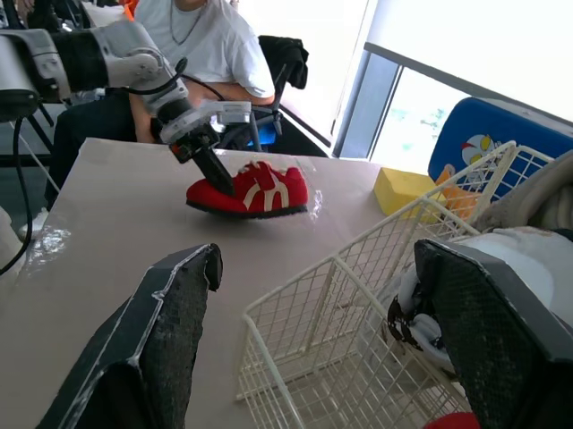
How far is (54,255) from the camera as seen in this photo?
0.382 m

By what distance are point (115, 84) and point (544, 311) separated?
0.432 m

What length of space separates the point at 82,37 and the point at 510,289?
43.1 centimetres

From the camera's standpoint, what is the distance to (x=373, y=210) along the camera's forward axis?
608 mm

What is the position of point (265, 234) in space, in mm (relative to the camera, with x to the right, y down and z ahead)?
(-26, 22, 492)

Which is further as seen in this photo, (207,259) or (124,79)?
(124,79)

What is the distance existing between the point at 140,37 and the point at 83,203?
0.738 ft

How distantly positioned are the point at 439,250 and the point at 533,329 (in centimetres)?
3.4

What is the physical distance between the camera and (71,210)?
1.469ft

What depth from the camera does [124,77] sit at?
0.384 m

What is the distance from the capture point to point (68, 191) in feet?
1.570

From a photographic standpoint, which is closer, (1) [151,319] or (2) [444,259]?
(1) [151,319]

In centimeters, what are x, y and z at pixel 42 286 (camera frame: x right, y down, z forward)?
(-23.7, 6.6, 34.5)

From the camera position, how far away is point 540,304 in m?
0.066

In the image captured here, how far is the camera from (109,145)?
0.618 m

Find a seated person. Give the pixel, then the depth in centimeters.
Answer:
(206, 44), 117.8 centimeters

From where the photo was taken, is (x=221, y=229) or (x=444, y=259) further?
(x=221, y=229)

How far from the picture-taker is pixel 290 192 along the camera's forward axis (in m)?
0.455
